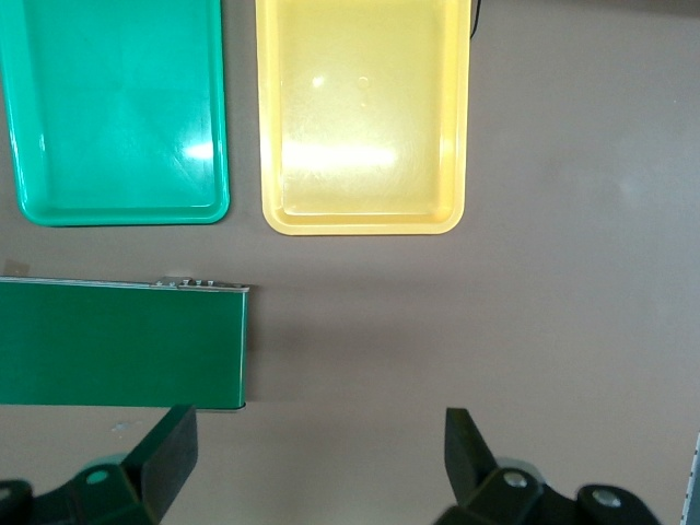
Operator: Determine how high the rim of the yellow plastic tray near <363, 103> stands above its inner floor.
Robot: 2.2 cm
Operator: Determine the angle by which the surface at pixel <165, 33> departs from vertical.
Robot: 90°
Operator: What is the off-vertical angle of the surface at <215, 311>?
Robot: 88°
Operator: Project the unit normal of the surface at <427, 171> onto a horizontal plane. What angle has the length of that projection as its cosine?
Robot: 89°
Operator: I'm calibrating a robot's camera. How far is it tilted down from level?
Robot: 80°
